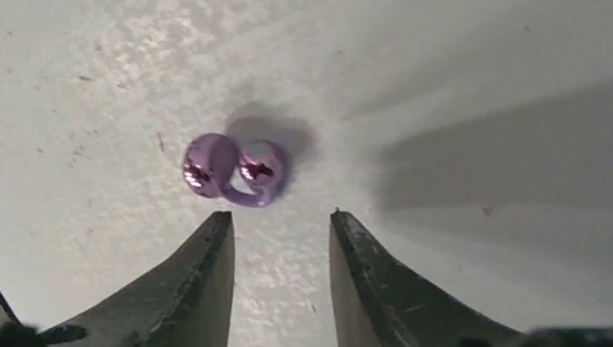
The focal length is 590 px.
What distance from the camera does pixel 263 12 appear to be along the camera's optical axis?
5.56 inches

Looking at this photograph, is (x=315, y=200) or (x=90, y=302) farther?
(x=90, y=302)

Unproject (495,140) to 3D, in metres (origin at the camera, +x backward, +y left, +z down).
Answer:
(-0.124, -0.039, -0.007)

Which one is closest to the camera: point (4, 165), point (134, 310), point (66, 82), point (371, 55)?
point (134, 310)

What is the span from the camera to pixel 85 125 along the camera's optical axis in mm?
214

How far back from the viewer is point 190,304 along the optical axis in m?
0.086

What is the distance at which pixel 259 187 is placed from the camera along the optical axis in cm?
16.1

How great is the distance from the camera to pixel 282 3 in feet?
0.448

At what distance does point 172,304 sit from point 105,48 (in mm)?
124

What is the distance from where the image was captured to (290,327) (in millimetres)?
200

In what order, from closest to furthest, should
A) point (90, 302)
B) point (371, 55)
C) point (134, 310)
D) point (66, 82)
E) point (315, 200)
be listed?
point (134, 310), point (371, 55), point (315, 200), point (66, 82), point (90, 302)

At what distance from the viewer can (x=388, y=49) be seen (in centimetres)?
12.7

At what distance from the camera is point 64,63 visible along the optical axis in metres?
0.202

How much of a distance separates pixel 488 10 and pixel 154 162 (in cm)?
12.6

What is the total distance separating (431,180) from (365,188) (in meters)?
0.019

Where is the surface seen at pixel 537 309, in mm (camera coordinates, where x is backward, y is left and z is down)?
(-139, -53, 31)

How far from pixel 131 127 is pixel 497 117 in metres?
0.125

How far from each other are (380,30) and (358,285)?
0.057 metres

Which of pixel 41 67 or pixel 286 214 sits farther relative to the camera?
pixel 41 67

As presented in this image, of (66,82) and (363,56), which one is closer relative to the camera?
(363,56)

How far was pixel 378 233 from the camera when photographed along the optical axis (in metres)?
0.156

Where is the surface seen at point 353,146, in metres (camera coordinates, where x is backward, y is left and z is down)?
(-0.146, -0.011, -0.007)
